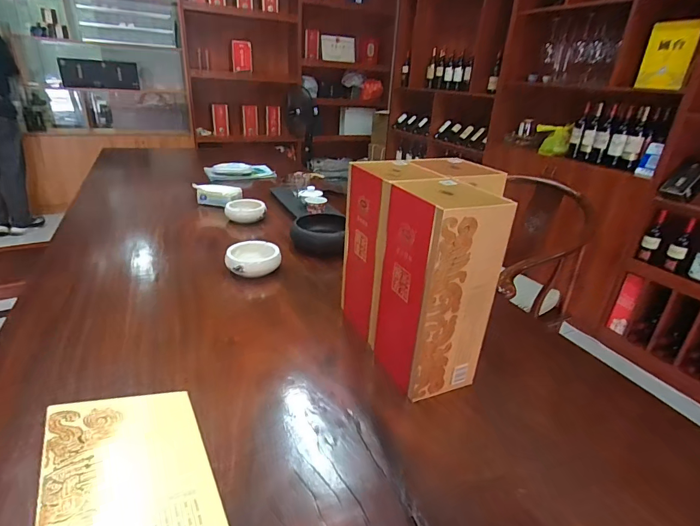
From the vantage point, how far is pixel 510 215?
19.36 inches

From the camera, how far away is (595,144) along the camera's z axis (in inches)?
84.93

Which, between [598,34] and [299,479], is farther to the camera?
[598,34]

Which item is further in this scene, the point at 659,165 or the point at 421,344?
the point at 659,165

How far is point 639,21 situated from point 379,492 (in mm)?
2234

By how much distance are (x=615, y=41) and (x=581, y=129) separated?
0.45 metres

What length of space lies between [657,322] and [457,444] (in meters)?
2.36

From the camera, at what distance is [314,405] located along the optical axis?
567 mm

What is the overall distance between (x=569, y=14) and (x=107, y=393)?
8.974ft

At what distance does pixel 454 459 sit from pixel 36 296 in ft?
2.77

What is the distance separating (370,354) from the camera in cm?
70.5

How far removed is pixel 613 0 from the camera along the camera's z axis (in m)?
1.89

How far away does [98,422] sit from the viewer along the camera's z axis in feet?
1.11

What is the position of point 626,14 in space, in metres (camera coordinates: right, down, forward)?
(1.284, -1.155, 1.817)

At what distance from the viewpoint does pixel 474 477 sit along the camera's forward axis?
0.48m

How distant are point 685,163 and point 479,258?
1.82m

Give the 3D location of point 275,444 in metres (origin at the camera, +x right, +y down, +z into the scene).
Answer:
(-0.097, 0.236, 0.508)

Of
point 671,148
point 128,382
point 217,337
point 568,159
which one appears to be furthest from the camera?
point 568,159

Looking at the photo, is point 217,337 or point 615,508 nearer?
point 615,508

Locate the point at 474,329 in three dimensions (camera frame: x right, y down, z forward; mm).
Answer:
(187, 100, 588)

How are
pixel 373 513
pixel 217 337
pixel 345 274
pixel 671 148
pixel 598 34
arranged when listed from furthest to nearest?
1. pixel 598 34
2. pixel 671 148
3. pixel 345 274
4. pixel 217 337
5. pixel 373 513

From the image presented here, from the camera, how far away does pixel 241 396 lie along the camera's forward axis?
58.1 cm

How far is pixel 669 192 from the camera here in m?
2.05
